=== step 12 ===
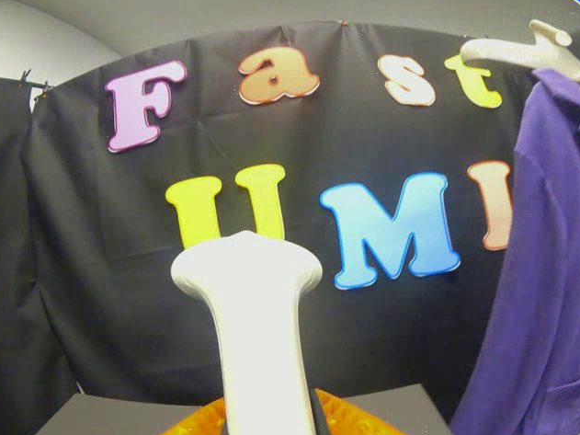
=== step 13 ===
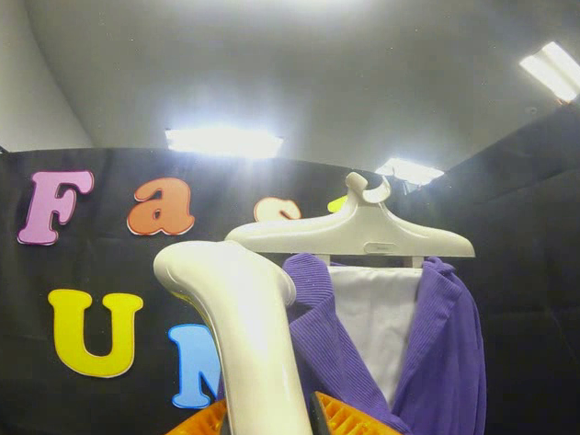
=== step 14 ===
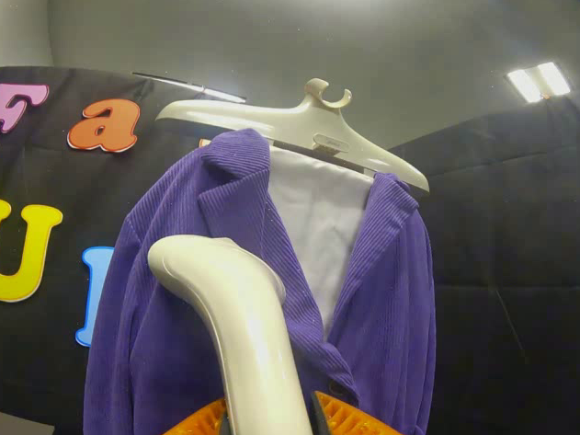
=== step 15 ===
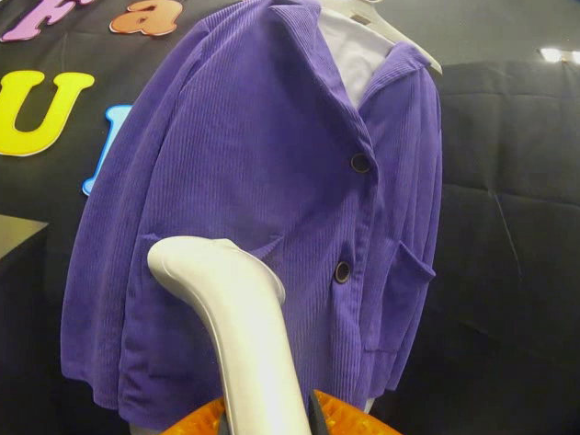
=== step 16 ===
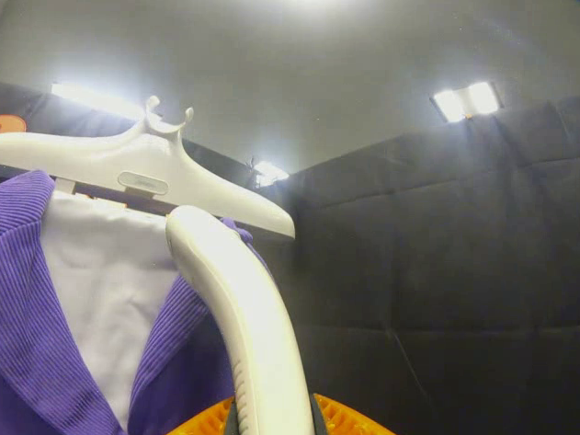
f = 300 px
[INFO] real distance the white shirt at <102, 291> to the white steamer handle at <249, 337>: 6.1 inches
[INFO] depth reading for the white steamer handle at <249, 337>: 4.3 inches
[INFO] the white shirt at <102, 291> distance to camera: 7.7 inches
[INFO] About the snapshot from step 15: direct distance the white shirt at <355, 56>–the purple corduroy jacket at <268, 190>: 9.8 inches
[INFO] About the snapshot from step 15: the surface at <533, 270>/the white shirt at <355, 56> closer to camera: the white shirt at <355, 56>
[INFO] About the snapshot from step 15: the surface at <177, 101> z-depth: 9.3 inches
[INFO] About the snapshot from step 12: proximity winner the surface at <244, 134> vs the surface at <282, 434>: the surface at <282, 434>
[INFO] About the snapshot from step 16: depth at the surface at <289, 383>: 3.8 inches
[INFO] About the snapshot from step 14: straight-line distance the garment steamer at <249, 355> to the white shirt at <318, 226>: 8.4 inches
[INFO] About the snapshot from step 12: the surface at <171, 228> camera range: 28.7 inches
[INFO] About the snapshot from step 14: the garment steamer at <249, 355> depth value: 4.2 inches
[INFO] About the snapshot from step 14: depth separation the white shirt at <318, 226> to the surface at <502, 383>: 7.0 inches
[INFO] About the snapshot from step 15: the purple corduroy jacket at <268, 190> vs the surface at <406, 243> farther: the surface at <406, 243>
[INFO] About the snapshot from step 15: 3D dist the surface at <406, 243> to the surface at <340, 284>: 4.5 inches
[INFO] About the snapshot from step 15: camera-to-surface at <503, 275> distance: 24.0 inches
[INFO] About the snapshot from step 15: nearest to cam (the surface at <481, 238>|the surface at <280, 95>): the surface at <280, 95>
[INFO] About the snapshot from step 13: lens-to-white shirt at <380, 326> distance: 13.0 inches
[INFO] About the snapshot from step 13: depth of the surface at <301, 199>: 44.1 inches
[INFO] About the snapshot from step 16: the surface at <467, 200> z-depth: 23.6 inches
